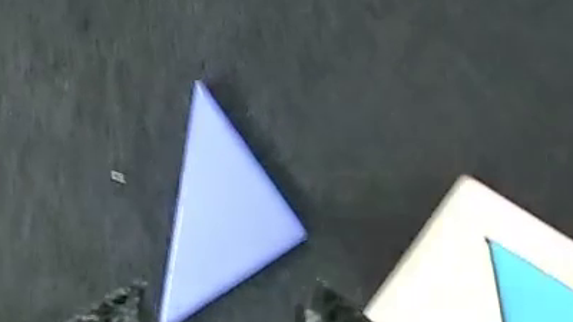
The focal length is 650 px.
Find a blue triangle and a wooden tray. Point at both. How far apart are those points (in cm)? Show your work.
Blue triangle: pixel (224, 211), depth ≈ 18.6 cm
Wooden tray: pixel (433, 289), depth ≈ 17.5 cm
Difference across the image ≈ 5.9 cm
Depth difference = 18.6 - 17.5 = 1.1 cm
Distance = √(difference across the image² + depth difference²) = √(5.9² + 1.1²) = 6.0 cm
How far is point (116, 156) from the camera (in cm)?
19.4
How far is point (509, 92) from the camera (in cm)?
17.0
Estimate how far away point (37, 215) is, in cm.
20.1
